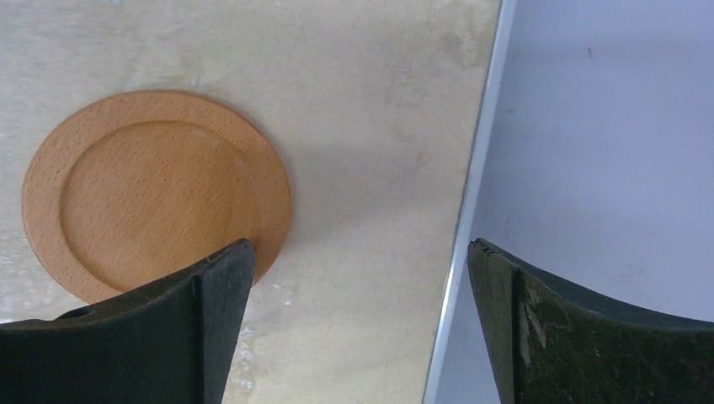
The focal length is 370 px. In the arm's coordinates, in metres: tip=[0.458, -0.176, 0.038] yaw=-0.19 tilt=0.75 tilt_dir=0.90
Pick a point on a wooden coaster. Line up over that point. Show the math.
Wooden coaster: pixel (155, 184)
Going straight down, the gripper lands at: (335, 226)
Gap right in the image ≈ -0.073 m
Gap up in the image ≈ 0.027 m
Image right, in the arm's axes = (cos(yaw), sin(yaw)) = (cos(-0.19), sin(-0.19)) = (0.982, -0.189)
Image up, in the arm's axes = (-sin(yaw), cos(yaw)) = (0.189, 0.982)
Move = gap right × image right + gap up × image up = -0.073 × (0.982, -0.189) + 0.027 × (0.189, 0.982) = (-0.067, 0.040) m
Target = tip + move = (0.458, -0.176) + (-0.067, 0.040) = (0.391, -0.136) m
Distance to move = √((-0.067)² + 0.040²) = 0.078 m
Lined up before moving (within 0.02 m)? 0.078 ≥ 0.02, so no
